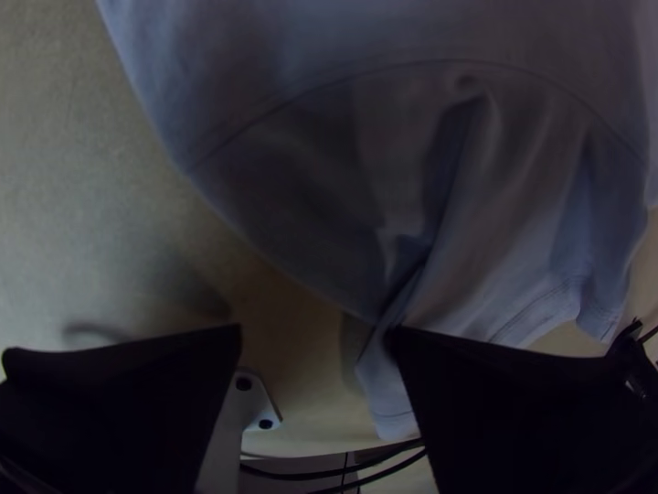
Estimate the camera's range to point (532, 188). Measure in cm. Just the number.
9
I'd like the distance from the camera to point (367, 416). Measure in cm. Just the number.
16
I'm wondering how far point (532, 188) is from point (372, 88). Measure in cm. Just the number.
7
